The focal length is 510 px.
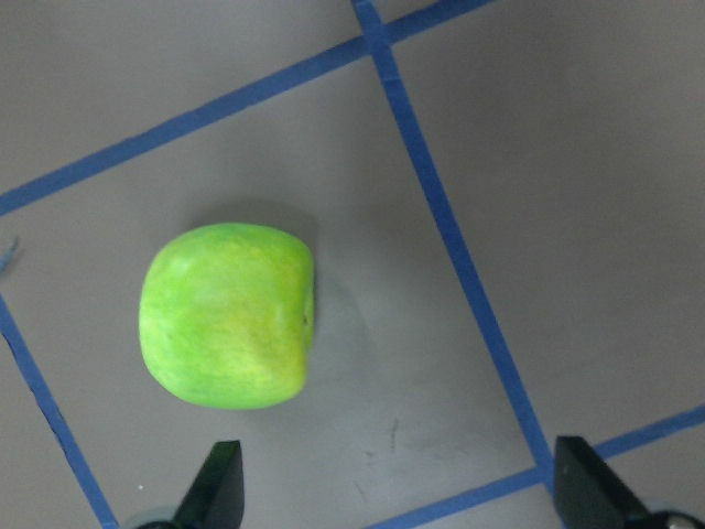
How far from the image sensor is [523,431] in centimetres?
27.8

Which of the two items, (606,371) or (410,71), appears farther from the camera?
(606,371)

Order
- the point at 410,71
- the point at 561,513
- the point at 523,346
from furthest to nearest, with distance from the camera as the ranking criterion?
the point at 523,346 > the point at 410,71 > the point at 561,513

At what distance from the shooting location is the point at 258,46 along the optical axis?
0.823 feet

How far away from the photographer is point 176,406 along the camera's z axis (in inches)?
11.01

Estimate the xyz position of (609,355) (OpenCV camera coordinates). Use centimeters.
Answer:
(13.5, 4.7, 27.1)

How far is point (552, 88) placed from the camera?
0.252 m

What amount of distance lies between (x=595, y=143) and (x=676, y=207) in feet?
0.177

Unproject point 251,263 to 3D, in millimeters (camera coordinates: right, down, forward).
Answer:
(-45, -1, 224)

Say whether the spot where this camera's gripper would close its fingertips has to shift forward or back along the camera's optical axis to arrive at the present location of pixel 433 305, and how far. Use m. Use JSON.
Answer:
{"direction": "forward", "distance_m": 0.109}

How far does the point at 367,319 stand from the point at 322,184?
0.243 feet

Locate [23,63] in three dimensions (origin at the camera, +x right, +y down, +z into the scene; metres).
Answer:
(-0.166, -0.102, 0.255)

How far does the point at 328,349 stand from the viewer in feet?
0.899

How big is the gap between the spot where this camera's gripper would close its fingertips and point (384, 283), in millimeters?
118

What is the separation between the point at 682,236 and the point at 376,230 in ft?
0.515

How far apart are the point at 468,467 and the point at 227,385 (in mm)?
144

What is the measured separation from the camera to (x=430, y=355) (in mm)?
273

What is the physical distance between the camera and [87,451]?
0.284 meters

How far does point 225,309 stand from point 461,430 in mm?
146

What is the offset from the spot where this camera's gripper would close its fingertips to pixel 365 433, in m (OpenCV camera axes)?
(-0.007, 0.034, 0.120)

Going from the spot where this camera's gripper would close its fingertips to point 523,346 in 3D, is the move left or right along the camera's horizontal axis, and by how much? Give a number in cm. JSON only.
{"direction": "right", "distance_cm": 7.7}

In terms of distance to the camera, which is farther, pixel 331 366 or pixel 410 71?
pixel 331 366

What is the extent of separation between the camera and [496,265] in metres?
0.265

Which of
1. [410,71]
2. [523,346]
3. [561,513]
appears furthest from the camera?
[523,346]

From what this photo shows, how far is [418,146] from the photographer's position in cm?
25.6

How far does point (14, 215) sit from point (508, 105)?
0.849 ft
